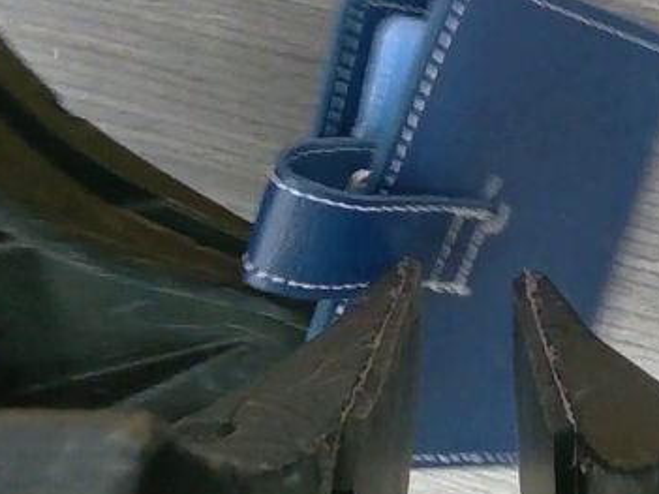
> Could you estimate how much farther the spot at pixel column 169, row 102 is from the camera than the spot at pixel column 136, row 233? Answer in a sentence.
The depth gap between the spot at pixel column 136, row 233 and the farther spot at pixel column 169, row 102 is 0.090 meters.
> So how far away from us is the spot at pixel column 308, row 10 in this picture? Answer in a sentence.
Seen from the camera, the spot at pixel column 308, row 10 lies at a depth of 0.209 meters.
> Along the viewing direction, how far away is the spot at pixel column 2, row 153? Answer in a sentence.
From the viewpoint of this photo, the spot at pixel column 2, row 153 is 0.127 meters away.
> Work out how far the spot at pixel column 569, row 51 is from the camera's viewpoint. Answer in a sentence.
The distance between the camera and the spot at pixel column 569, row 51 comes out to 0.146 meters.
